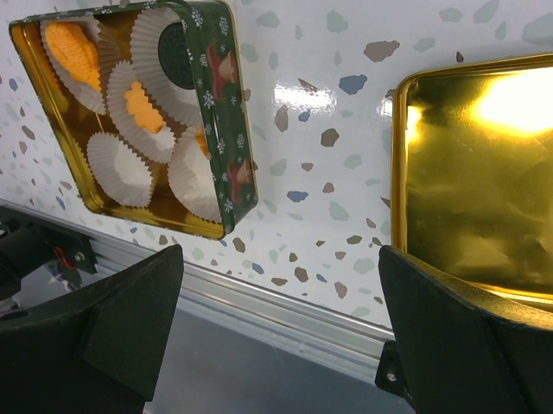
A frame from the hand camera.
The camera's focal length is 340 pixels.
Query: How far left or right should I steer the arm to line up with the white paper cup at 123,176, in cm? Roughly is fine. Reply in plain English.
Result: In the left-right direction, the white paper cup at 123,176 is displaced from the claw by 16 cm to the left.
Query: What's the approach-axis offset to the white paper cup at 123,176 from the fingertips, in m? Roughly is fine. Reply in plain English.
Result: The white paper cup at 123,176 lies ahead of the gripper tips, along the gripper axis, by 0.16 m.
